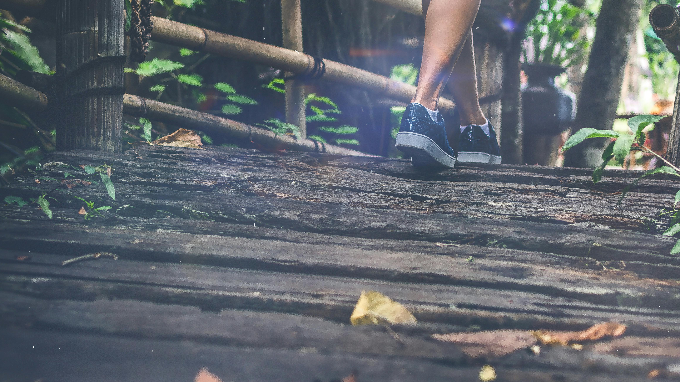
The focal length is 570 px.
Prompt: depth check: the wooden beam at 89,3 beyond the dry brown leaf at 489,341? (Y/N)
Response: Y

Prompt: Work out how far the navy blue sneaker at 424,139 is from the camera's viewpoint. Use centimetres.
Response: 97.7 centimetres

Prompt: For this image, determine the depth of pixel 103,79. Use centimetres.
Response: 97.4 centimetres

